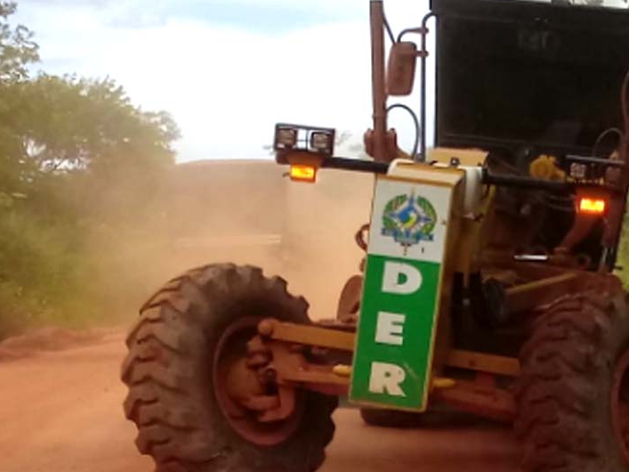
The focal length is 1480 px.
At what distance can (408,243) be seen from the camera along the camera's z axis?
7.07 m

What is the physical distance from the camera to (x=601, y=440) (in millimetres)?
6712

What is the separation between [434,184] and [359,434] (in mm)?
4118

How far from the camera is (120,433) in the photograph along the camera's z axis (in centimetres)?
1045

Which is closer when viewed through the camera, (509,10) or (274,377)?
(274,377)

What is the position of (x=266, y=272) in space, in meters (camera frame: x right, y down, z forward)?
(-0.92, 0.69, 28.40)

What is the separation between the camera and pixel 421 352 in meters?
6.99

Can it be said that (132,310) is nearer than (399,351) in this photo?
No

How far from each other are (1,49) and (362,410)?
56.9ft

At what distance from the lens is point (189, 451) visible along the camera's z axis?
7.20m

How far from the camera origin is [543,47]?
1004cm

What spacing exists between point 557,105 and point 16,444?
434 cm

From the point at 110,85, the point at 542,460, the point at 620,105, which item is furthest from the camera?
the point at 110,85

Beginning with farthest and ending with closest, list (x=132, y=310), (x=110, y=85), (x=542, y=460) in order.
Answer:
(x=110, y=85) → (x=132, y=310) → (x=542, y=460)

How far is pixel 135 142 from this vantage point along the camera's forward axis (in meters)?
39.2

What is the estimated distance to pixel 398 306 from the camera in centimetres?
707

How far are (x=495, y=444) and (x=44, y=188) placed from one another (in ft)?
78.8

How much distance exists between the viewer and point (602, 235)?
898 centimetres

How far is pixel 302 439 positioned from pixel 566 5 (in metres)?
3.81

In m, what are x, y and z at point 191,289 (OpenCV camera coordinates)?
(-0.63, 0.28, 7.55)

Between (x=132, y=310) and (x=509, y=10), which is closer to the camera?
(x=509, y=10)

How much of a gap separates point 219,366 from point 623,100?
136 inches

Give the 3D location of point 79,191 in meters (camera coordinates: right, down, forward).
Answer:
(-5.64, -1.06, 35.37)
